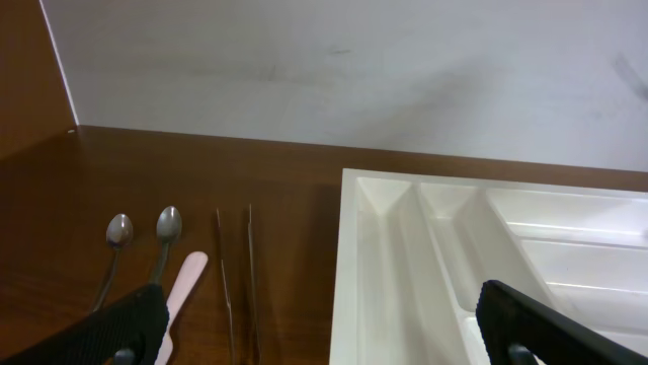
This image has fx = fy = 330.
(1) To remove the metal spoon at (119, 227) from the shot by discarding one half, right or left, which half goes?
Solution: left
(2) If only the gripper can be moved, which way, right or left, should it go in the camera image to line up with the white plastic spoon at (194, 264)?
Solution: left
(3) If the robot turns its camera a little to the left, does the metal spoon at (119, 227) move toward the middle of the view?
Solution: yes
